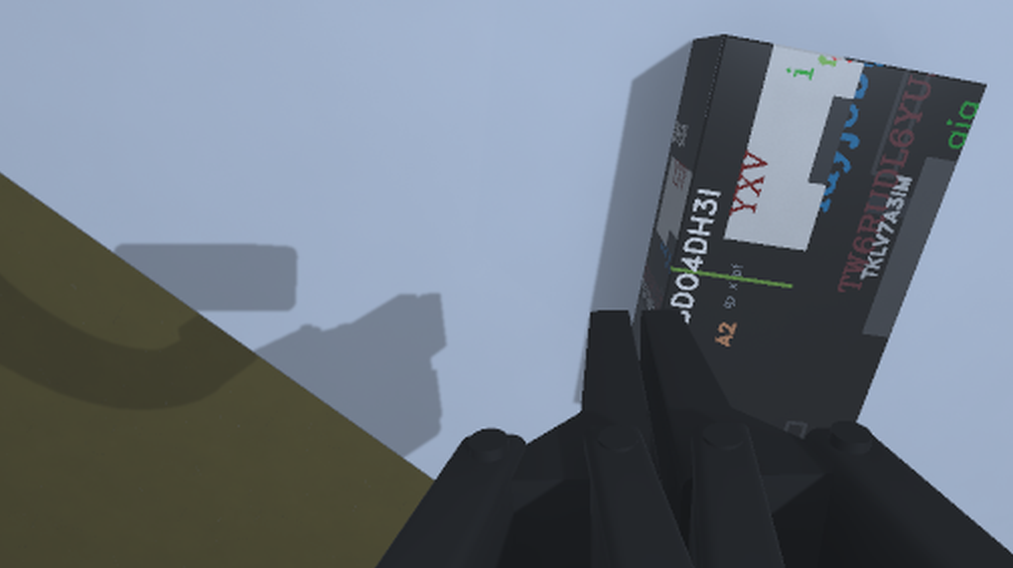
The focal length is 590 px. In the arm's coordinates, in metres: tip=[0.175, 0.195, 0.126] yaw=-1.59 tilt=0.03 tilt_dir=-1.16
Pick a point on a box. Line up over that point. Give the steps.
Box: at (798, 218)
Where the gripper would land: (593, 205)
Gap right in the picture ≈ 0.068 m
Gap up in the picture ≈ 0.004 m
Picture right, in the arm's axes = (cos(yaw), sin(yaw)) = (cos(-1.59), sin(-1.59)) = (-0.019, -1.000)
Picture up, in the arm's axes = (-sin(yaw), cos(yaw)) = (1.000, -0.019)
Move = gap right × picture right + gap up × picture up = 0.068 × (-0.019, -1.000) + 0.004 × (1.000, -0.019) = (0.003, -0.068) m
New position = tip + move = (0.175, 0.195) + (0.003, -0.068) = (0.178, 0.127) m
Length of the move = √(0.003² + (-0.068)²) = 0.068 m
Already lined up (within 0.02 m)? 0.068 ≥ 0.02, so no
